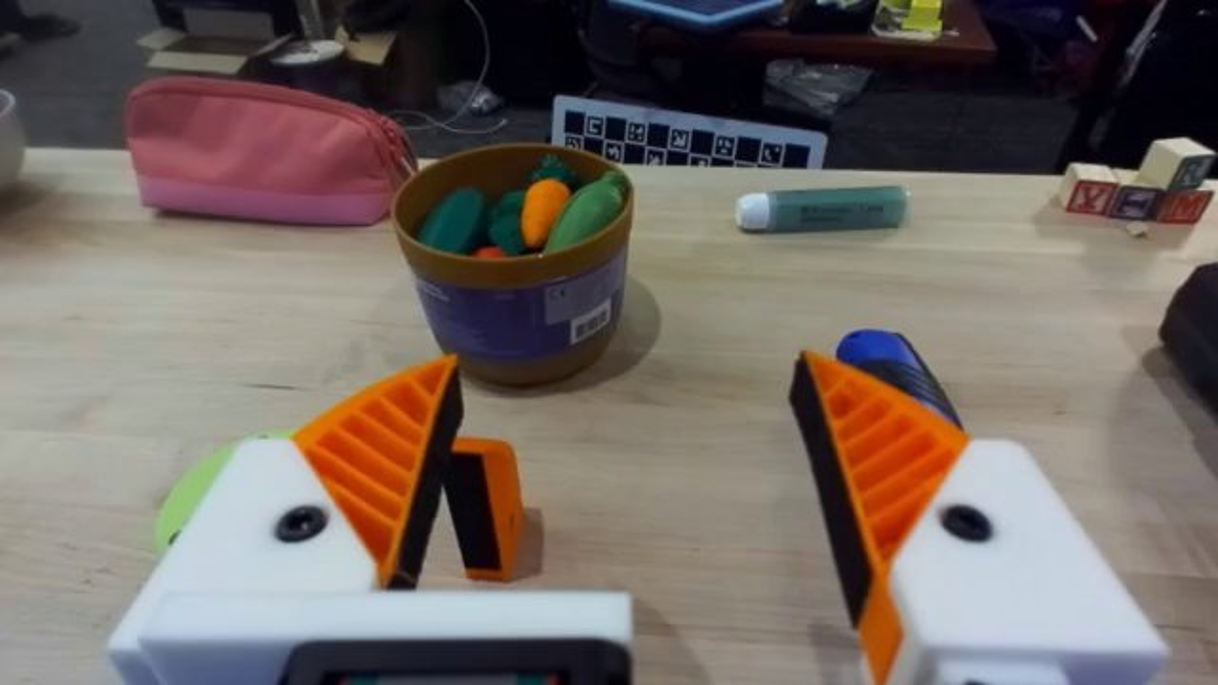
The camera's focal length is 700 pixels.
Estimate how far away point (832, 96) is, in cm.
310.7
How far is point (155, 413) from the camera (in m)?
0.403
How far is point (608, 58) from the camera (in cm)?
220.4
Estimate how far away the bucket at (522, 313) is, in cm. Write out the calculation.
True size ≈ 11.6 cm
Edges: (410, 265), (625, 265)
Size in pixels = 625 − 410 = 215 px
Distance = focal length × true size / size in pixels = 700 × 11.6 / 215 = 37.8 cm
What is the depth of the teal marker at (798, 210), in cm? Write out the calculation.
True size ≈ 13.3 cm
Edges: (737, 213), (904, 206)
Size in pixels = √((904 − 737)² + (213 − 206)²) = 167 px
Distance = focal length × true size / size in pixels = 700 × 13.3 / 167 = 55.7 cm
